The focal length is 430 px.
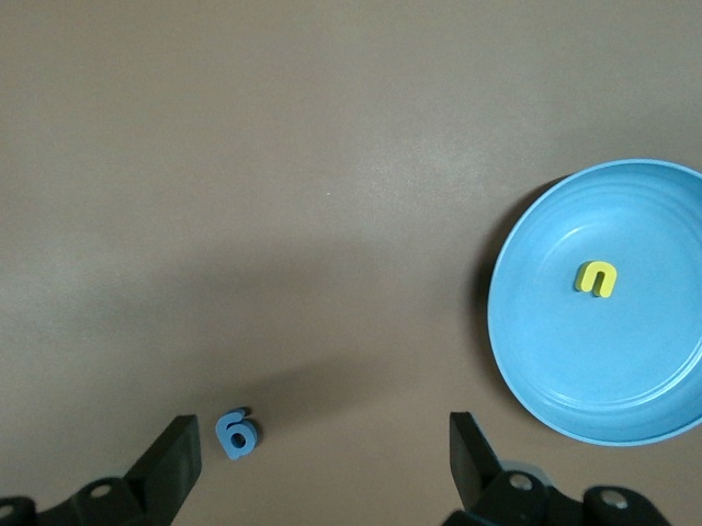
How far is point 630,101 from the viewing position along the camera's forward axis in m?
0.301

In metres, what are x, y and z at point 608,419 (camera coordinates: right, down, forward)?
(0.182, 0.110, 0.300)

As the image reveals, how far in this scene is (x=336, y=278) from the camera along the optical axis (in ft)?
0.993

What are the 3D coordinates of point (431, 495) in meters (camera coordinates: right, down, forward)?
(0.059, 0.174, 0.317)

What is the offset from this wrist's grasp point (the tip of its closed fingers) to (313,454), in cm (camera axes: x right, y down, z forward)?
(-1.9, 8.0, 14.8)

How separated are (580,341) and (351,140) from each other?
21.8 centimetres

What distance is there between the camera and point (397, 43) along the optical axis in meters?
0.292

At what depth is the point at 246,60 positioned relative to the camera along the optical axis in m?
0.289

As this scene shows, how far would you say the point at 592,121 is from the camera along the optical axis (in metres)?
0.301

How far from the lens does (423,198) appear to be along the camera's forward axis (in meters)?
0.301

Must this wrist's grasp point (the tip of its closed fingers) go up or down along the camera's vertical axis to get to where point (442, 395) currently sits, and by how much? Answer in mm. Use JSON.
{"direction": "down", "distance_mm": 36}

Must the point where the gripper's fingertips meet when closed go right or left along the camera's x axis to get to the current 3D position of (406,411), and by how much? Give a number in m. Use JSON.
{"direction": "right", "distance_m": 0.050}

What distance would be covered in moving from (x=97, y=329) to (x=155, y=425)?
0.081 m

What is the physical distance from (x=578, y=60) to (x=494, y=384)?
240 mm

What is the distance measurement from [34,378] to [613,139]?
44.8cm

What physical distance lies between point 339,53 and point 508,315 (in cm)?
21.7

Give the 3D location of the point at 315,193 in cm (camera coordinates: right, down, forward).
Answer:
(-2.7, -5.0, 29.8)

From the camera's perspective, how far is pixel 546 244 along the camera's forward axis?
0.297 m

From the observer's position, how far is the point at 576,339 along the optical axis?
0.304 meters

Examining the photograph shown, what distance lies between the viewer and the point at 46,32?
28.2 cm

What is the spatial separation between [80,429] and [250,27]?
0.308m

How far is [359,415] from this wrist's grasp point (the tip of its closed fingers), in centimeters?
15.6
